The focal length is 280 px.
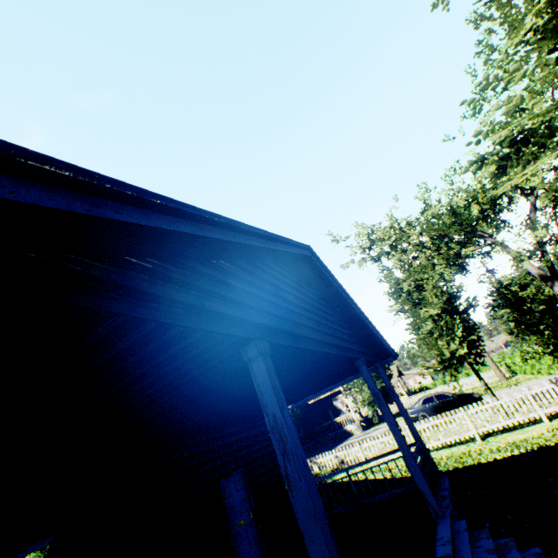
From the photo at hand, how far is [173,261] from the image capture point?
8.52 ft

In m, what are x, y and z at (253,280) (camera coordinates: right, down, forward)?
(-0.37, 0.02, 3.98)

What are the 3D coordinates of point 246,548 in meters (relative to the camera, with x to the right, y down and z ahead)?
(-0.86, 7.12, 7.36)

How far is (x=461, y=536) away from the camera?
16.3 ft

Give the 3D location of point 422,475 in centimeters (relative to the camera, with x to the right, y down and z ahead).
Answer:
(310, 425, 603)

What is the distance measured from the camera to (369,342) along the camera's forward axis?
29.1ft

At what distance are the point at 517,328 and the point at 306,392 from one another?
43.3ft

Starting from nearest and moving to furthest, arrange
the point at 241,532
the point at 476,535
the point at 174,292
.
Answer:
1. the point at 174,292
2. the point at 476,535
3. the point at 241,532

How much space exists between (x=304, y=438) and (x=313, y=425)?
3.21 meters

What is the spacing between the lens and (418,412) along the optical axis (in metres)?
19.8

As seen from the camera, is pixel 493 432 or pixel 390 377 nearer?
pixel 493 432

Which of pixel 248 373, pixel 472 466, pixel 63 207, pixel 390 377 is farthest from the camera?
pixel 390 377

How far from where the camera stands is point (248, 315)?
3268 mm

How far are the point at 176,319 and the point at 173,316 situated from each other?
36 millimetres

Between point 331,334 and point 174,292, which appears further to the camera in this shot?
point 331,334

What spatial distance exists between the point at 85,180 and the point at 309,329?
4.13 metres

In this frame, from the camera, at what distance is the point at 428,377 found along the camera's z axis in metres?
62.6

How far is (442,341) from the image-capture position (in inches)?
582

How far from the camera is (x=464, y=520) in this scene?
5414mm

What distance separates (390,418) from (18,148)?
300 inches

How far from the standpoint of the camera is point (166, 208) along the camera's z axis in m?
1.82

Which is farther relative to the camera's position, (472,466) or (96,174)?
(472,466)

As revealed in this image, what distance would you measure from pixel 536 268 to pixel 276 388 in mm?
9899
